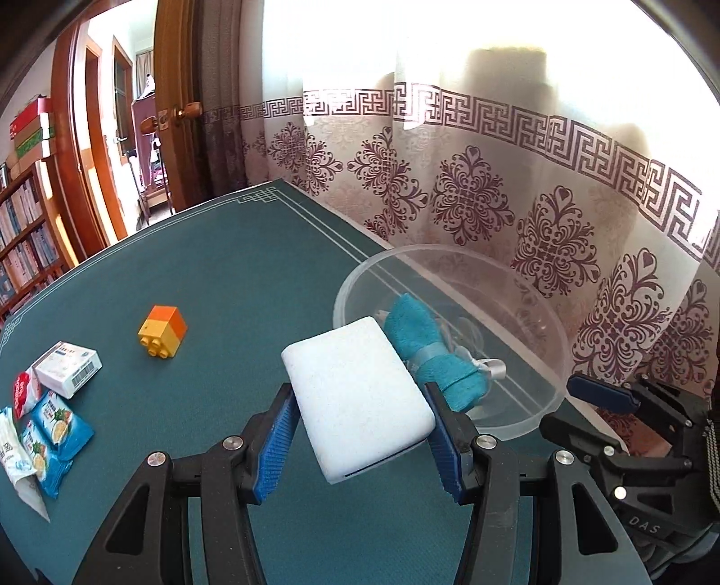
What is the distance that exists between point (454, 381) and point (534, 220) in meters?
0.197

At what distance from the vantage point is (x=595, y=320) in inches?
7.42

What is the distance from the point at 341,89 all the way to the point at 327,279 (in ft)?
1.065

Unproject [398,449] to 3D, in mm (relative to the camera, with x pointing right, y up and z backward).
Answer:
(12, -46, -87)

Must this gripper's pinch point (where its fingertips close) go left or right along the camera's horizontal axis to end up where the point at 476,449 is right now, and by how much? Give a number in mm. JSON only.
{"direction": "right", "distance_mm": 35}

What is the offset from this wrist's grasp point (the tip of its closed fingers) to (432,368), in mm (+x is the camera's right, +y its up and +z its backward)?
(49, -1, -56)

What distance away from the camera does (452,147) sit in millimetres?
294

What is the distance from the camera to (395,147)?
278mm

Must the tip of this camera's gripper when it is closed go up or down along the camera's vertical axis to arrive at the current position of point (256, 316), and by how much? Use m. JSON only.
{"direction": "up", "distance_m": 0.035}

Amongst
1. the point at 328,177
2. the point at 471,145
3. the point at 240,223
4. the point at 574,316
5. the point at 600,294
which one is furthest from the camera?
the point at 328,177

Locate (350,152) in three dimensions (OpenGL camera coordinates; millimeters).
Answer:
(-20, 281, -414)

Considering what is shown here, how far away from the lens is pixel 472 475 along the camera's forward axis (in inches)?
2.61

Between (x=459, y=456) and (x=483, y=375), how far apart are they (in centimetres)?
13.0

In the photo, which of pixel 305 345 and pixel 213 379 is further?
pixel 213 379

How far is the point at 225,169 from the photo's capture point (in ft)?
2.698

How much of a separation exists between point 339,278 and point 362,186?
0.821ft

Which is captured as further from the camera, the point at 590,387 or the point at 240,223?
the point at 240,223

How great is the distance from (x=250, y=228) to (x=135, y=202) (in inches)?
123.49

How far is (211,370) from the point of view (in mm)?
218

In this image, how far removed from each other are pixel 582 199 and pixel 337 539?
347mm

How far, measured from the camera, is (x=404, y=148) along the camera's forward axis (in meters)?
0.268

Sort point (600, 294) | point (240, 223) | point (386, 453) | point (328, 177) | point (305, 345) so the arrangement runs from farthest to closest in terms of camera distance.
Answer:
point (328, 177) → point (240, 223) → point (600, 294) → point (305, 345) → point (386, 453)

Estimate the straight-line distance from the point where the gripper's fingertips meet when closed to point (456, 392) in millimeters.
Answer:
74

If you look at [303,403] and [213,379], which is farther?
[213,379]

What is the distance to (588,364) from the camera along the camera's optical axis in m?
0.200

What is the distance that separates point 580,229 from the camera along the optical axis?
0.208 metres

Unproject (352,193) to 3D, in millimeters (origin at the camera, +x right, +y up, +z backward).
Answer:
(-18, 225, -470)
